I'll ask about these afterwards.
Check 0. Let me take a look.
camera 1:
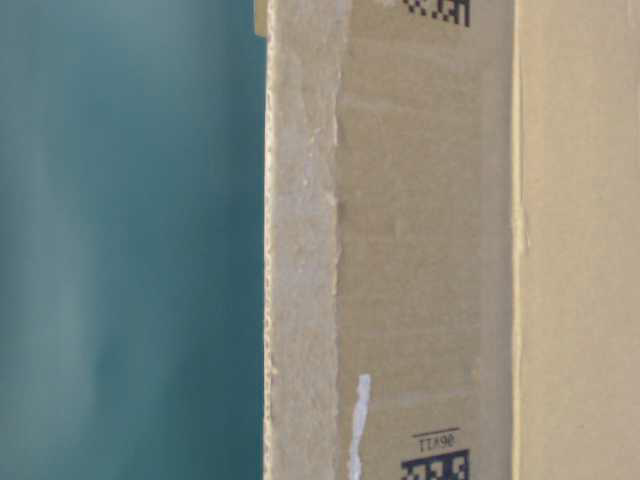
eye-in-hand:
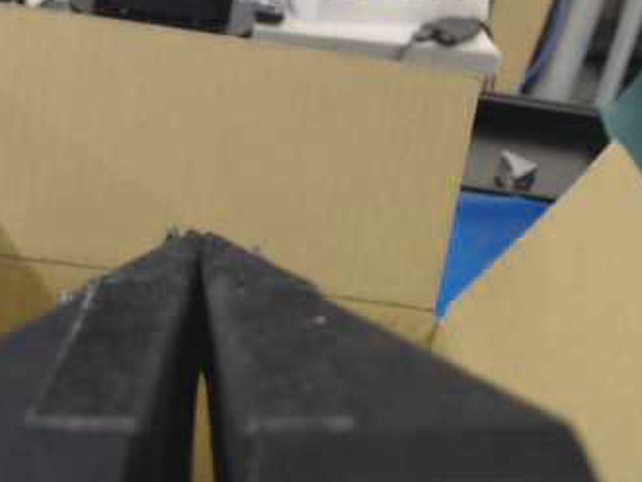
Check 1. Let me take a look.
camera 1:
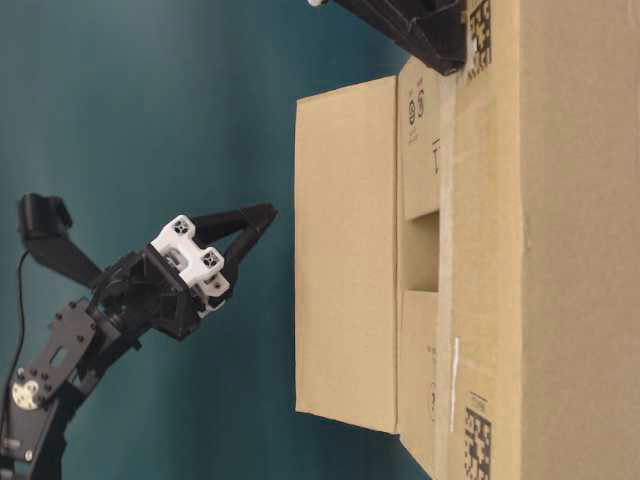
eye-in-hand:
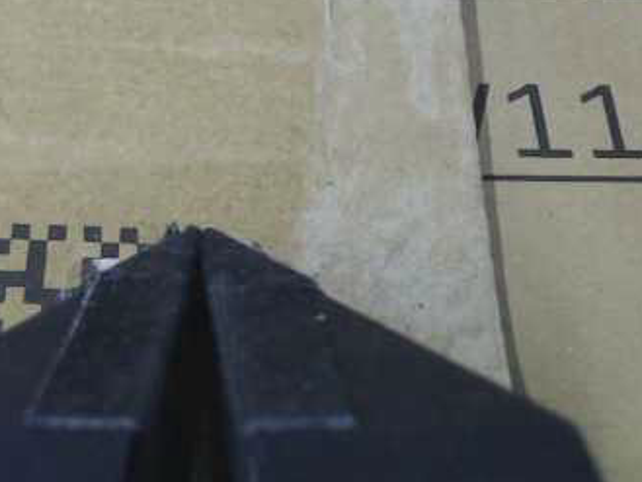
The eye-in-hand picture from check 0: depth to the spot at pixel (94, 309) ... 0.124 m.
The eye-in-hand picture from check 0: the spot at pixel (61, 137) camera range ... 0.454 m.
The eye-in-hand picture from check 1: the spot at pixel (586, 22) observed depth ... 0.199 m.
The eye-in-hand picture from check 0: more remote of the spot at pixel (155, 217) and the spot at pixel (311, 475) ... The spot at pixel (155, 217).
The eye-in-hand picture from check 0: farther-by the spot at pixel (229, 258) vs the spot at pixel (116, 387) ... 0.044 m.
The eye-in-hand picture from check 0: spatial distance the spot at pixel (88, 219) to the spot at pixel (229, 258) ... 0.331 m.
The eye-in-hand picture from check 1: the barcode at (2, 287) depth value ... 0.161 m.
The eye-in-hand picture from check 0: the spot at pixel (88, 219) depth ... 0.468 m.
